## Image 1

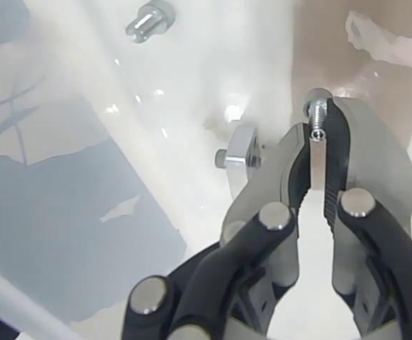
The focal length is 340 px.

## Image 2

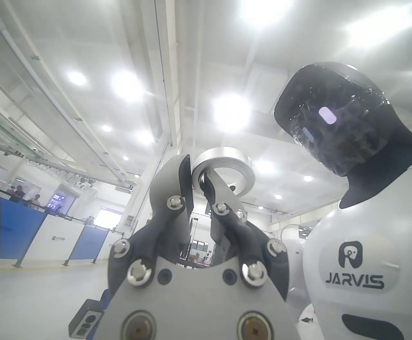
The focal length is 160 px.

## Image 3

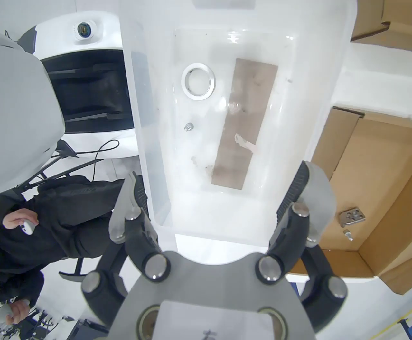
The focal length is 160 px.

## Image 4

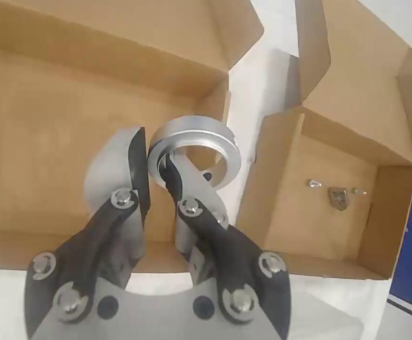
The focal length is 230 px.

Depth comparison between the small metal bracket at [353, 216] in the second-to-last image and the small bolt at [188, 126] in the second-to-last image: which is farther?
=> The small metal bracket.
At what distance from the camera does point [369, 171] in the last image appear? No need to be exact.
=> 51 cm.
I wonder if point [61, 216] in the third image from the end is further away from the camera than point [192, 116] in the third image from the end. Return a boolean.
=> False
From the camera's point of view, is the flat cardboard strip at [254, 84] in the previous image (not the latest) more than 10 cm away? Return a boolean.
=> True
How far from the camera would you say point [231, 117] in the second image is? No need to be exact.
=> 535 cm.
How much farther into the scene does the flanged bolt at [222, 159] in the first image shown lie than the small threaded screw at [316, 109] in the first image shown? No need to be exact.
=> 6 cm.
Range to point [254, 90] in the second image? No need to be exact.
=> 442 cm.
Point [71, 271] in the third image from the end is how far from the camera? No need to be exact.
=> 317 cm.
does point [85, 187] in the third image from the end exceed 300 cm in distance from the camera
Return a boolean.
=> True
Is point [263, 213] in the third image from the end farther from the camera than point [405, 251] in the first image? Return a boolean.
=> True
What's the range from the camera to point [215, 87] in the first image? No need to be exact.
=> 16 cm.
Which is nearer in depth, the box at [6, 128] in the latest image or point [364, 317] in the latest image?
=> The box at [6, 128] in the latest image.
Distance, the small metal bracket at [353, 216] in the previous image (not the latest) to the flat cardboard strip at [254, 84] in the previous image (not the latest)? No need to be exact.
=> 31 cm.
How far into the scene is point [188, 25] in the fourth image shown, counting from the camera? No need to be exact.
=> 26 cm.
